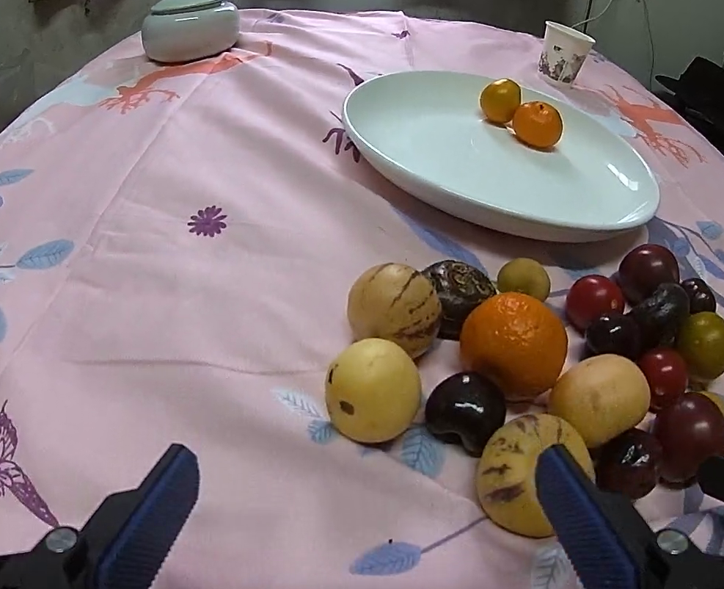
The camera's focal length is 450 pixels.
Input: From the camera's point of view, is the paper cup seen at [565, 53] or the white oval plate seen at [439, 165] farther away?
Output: paper cup
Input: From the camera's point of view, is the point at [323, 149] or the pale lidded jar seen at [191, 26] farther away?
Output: pale lidded jar seen at [191, 26]
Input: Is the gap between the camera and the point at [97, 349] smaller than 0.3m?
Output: yes
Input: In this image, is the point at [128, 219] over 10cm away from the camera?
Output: yes
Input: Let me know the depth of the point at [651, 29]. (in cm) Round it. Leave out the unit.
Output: 105
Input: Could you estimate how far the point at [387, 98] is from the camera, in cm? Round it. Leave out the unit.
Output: 37
